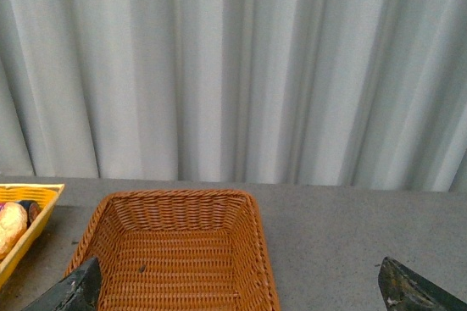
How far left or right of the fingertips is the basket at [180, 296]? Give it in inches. 1.6 in to the left
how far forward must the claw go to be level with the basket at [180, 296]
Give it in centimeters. 22.7 cm
